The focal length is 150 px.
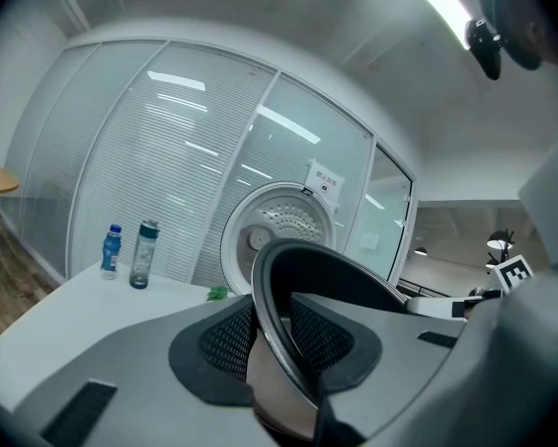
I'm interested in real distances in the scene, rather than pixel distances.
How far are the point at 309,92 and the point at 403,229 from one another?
1.845 metres

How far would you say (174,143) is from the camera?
0.766 meters

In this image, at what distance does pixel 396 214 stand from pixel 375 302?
6.291 feet

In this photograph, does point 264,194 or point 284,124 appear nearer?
point 264,194

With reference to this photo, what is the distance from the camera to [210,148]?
0.845 metres

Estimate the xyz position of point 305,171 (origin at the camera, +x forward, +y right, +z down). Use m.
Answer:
(1.066, 0.199, -0.384)

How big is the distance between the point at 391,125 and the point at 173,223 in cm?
241.7

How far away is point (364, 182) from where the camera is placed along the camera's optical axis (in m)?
1.249

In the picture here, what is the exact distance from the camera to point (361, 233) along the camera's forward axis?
4.630 feet

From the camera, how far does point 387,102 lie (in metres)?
1.335

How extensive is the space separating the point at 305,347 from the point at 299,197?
0.263m

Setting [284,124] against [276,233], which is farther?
[284,124]

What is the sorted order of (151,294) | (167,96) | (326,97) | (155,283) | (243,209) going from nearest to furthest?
(243,209) → (151,294) → (155,283) → (167,96) → (326,97)

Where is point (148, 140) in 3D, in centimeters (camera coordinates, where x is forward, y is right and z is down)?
(70.5, -85.1, -54.2)

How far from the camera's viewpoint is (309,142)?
1.061 metres

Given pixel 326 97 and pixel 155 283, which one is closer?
pixel 155 283

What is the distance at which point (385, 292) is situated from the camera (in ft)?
0.554

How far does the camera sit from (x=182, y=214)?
0.822 m

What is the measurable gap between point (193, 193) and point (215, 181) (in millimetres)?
161

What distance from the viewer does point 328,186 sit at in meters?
1.124

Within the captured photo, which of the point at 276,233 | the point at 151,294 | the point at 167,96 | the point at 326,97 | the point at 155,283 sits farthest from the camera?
the point at 326,97

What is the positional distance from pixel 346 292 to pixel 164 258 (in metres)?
1.036

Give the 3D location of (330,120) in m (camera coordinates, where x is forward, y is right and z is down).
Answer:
(1.112, 0.454, -0.895)
